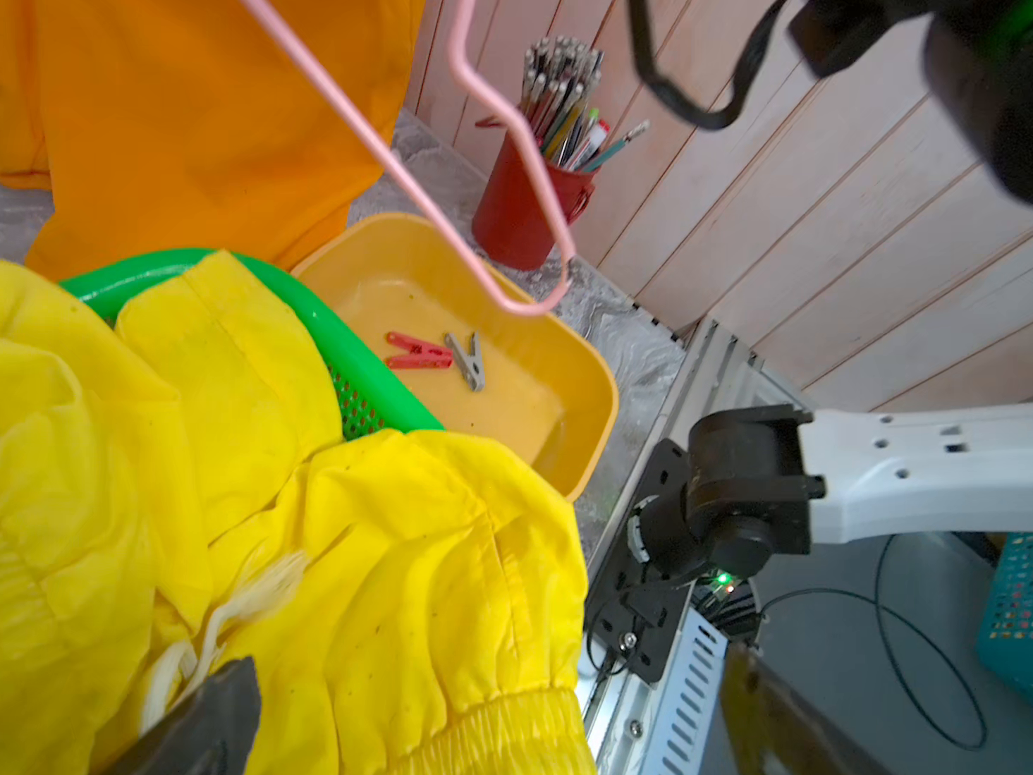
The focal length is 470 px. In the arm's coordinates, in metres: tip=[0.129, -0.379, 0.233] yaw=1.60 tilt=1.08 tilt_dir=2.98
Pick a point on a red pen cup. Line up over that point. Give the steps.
Red pen cup: at (510, 228)
Spot straight below the gripper: (388, 704)
Offset right in the image ~ 0.089 m
Offset up in the image ~ 0.385 m
Image right, in the arm's axes = (cos(yaw), sin(yaw)) = (cos(1.60), sin(1.60)) = (-0.029, 1.000)
Image up, in the arm's axes = (-sin(yaw), cos(yaw)) = (-1.000, -0.029)
Move = offset right * image right + offset up * image up = 0.089 * (-0.029, 1.000) + 0.385 * (-1.000, -0.029) = (-0.388, 0.078) m
New position = tip + move = (0.129, -0.379) + (-0.388, 0.078) = (-0.259, -0.301) m
Length of the move = sqrt((-0.388)**2 + 0.078**2) = 0.396 m
Lined up already (within 0.02 m)? 0.396 >= 0.02, so no
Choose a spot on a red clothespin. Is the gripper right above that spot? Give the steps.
Red clothespin: at (426, 355)
Spot straight below the gripper: (388, 704)
Offset right in the image ~ 0.020 m
Offset up in the image ~ 0.236 m
Image right, in the arm's axes = (cos(yaw), sin(yaw)) = (cos(1.60), sin(1.60)) = (-0.029, 1.000)
Image up, in the arm's axes = (-sin(yaw), cos(yaw)) = (-1.000, -0.029)
Move = offset right * image right + offset up * image up = 0.020 * (-0.029, 1.000) + 0.236 * (-1.000, -0.029) = (-0.237, 0.013) m
New position = tip + move = (0.129, -0.379) + (-0.237, 0.013) = (-0.108, -0.366) m
Length of the move = sqrt((-0.237)**2 + 0.013**2) = 0.237 m
Lined up (within 0.02 m)? 0.237 >= 0.02, so no
